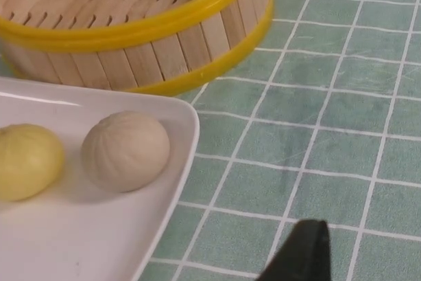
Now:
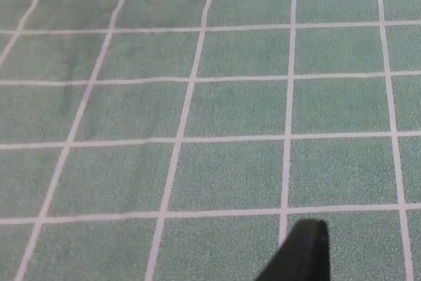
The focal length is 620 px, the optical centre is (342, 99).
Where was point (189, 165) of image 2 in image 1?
[367, 252]
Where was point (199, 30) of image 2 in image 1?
[381, 136]
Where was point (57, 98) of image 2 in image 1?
[278, 180]
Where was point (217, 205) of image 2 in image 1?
out of view
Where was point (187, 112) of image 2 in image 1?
[368, 207]
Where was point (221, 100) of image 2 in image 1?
[394, 201]
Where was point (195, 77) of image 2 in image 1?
[376, 177]
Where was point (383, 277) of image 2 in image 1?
out of view
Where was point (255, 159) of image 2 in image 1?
[416, 256]
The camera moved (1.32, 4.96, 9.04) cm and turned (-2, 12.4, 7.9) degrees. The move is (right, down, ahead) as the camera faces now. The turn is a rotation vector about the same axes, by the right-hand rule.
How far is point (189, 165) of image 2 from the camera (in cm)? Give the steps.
Match in image 1: (367, 252)
Lens distortion: small
With the camera's turn undone = (367, 252) rotated by (2, -12.4, -7.9) degrees = (252, 235)
Disparity in y = 235 - 165 = 70 px
Pixels from centre = 235 - 99 = 136 px
Depth = (focal length × move down - pixels from centre × move ahead) / disparity = (620 × 4.96 - 136 × 9.04) / 70 = (3075.2 - 1229.44) / 70 = 1845.76 / 70 = 26.4 cm
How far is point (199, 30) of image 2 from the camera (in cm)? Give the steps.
Match in image 1: (381, 136)
Lens distortion: small
With the camera's turn undone = (381, 136) rotated by (2, -12.4, -7.9) degrees = (250, 118)
Disparity in y = 118 - 30 = 88 px
Pixels from centre = 118 - 99 = 19 px
Depth = (focal length × move down - pixels from centre × move ahead) / disparity = (620 × 4.96 - 19 × 9.04) / 88 = (3075.2 - 171.76) / 88 = 2903.44 / 88 = 33.0 cm
